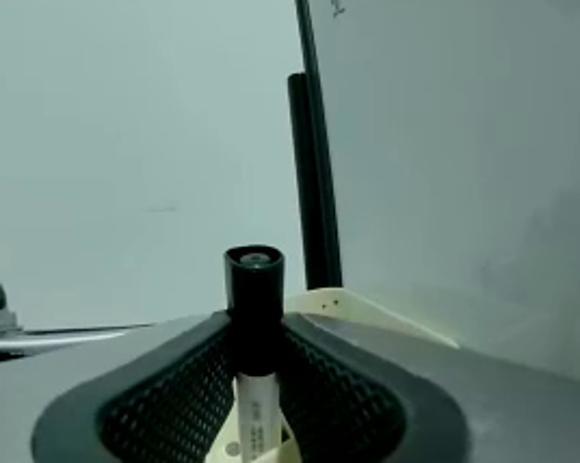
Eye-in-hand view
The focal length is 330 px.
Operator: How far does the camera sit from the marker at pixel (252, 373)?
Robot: About 114 millimetres.
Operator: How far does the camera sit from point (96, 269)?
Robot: About 895 millimetres.
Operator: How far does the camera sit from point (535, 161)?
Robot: About 101 millimetres.
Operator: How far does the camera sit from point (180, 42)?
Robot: About 877 millimetres.
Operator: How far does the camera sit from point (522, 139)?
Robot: About 104 millimetres.
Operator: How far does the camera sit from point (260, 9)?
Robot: About 963 millimetres.
